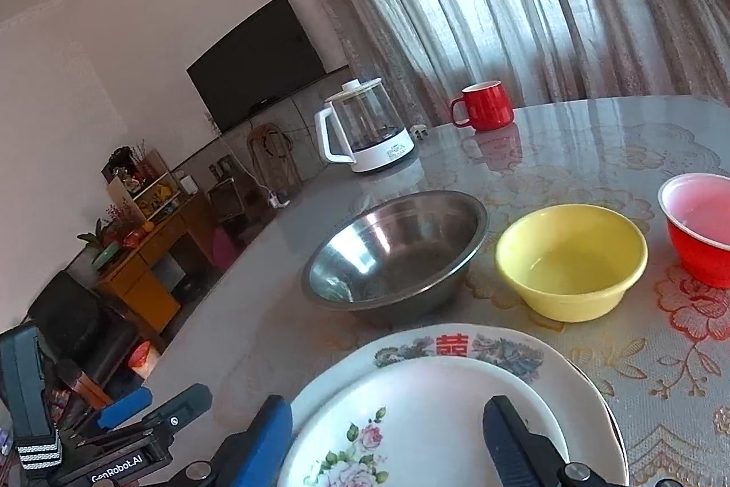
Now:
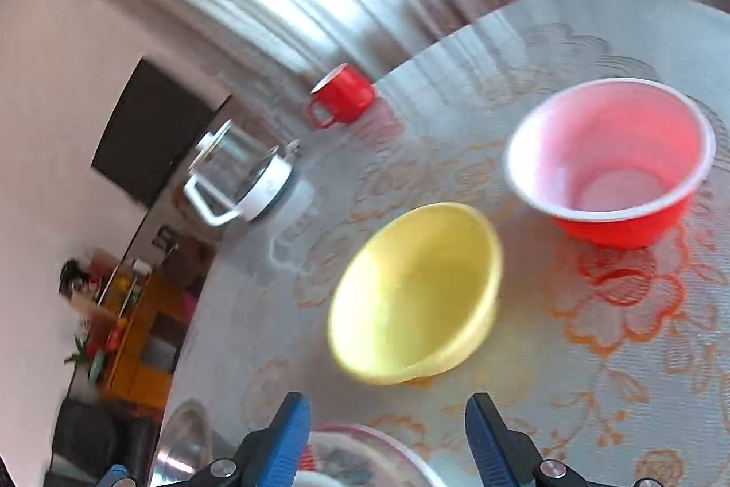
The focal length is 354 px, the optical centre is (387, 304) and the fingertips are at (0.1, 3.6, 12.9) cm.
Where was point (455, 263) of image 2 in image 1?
[593, 255]
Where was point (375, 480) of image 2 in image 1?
[540, 371]
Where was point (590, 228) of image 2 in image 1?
[707, 254]
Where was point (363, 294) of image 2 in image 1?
[524, 243]
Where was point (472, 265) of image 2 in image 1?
[608, 261]
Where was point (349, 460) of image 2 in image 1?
[513, 352]
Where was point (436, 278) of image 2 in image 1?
[571, 262]
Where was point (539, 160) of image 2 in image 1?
[674, 208]
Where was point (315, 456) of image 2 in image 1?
[470, 346]
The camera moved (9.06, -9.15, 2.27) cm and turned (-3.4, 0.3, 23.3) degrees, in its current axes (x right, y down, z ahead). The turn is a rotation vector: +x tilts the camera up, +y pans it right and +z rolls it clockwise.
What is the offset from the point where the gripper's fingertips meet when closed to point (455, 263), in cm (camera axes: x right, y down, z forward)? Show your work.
Match in image 1: (593, 255)
Lens distortion: too large to triangulate
Depth ≈ 21.9 cm
Right of the camera = (x - centre x) × depth / focal length = (455 - 387) × 21.9 / 354 = 4.2 cm
Down from the camera = (y - centre y) × depth / focal length = (263 - 304) × 21.9 / 354 = -2.5 cm
From the fingertips = (right, down, depth) - fingertips = (4.2, -2.5, 21.9) - (0.1, 3.6, 12.9) = (4.1, -6.1, 9.0) cm
Between the fingers? no
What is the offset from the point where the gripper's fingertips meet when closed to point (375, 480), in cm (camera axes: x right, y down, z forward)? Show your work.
Match in image 1: (540, 371)
Lens distortion: too large to triangulate
Depth ≈ 14.6 cm
Right of the camera ≈ -0.5 cm
Down from the camera ≈ 8.0 cm
From the fingertips = (right, down, depth) - fingertips = (-0.5, 8.0, 14.6) - (0.1, 3.6, 12.9) = (-0.6, 4.4, 1.7) cm
Between the fingers? no
